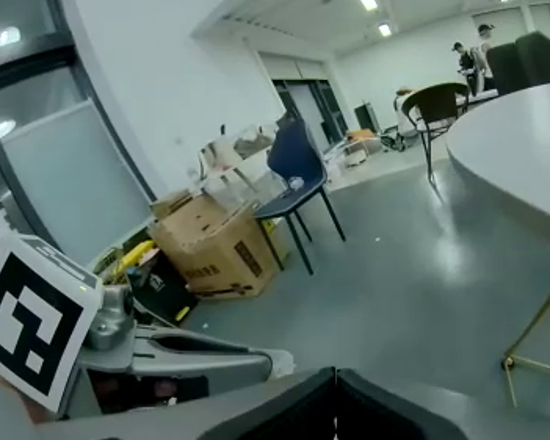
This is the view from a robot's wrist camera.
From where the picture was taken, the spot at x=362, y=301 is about 102.3 cm away.
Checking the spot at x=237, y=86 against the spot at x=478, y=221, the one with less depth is the spot at x=478, y=221.
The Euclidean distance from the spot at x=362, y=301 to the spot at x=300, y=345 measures 36.3 cm.
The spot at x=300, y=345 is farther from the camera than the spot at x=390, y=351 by 29.1 cm.
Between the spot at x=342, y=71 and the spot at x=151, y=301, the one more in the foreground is the spot at x=151, y=301.
